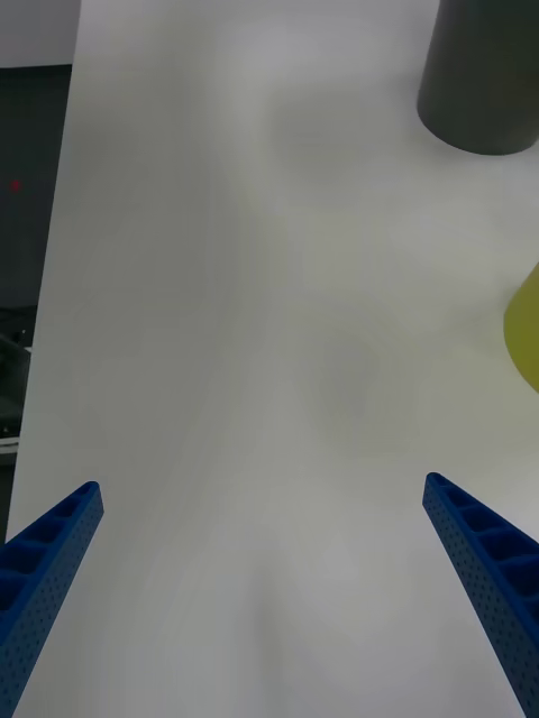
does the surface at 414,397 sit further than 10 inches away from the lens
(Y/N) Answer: Y
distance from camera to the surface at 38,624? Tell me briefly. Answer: It's 4.2 inches away.
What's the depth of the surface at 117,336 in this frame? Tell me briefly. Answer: Roughly 14.8 inches.
